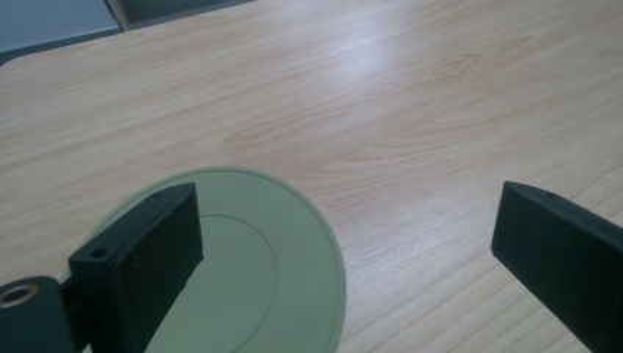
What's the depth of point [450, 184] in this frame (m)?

0.223 metres

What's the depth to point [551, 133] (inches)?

10.0 inches

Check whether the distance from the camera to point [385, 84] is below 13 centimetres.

no

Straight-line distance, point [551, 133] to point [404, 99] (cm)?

11.8 centimetres

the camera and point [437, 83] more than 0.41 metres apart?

no

